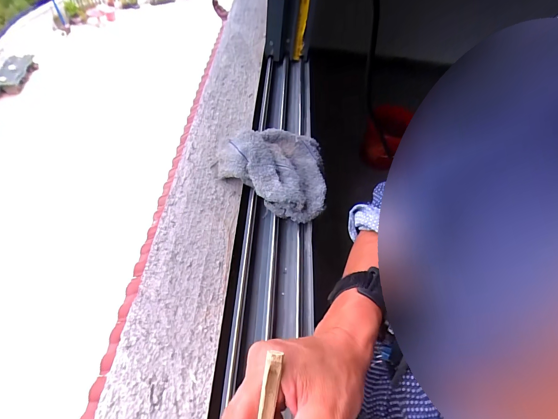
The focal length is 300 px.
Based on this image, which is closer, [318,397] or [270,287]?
[318,397]

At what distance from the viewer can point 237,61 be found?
2.300ft

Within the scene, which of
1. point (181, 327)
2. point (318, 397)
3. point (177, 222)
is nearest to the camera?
point (318, 397)

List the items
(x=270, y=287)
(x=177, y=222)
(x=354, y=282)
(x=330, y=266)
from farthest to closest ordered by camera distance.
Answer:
(x=330, y=266) > (x=177, y=222) > (x=270, y=287) > (x=354, y=282)

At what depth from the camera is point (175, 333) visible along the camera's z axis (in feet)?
1.10

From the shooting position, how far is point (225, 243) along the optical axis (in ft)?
1.33

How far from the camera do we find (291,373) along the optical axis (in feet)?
0.67

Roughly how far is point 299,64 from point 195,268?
55.9 cm

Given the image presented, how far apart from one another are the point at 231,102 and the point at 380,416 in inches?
21.49

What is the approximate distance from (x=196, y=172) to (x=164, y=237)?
0.406 feet

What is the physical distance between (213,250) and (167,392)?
0.16 meters

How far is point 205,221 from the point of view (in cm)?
42.5

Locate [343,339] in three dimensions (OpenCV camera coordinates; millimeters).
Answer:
(52, 105, 244)

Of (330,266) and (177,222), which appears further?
(330,266)

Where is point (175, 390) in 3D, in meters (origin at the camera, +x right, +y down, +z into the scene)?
(-0.105, 0.183, 0.306)

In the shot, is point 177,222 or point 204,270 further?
point 177,222

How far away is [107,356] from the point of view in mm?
1290

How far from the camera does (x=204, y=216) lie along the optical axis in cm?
43.0

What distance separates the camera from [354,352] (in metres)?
0.23

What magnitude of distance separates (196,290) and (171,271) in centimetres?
4.2

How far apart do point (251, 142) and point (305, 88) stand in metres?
0.53

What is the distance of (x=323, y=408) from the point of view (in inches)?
7.65

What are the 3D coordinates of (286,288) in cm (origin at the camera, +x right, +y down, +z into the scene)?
(0.9, 9.5, 36.4)
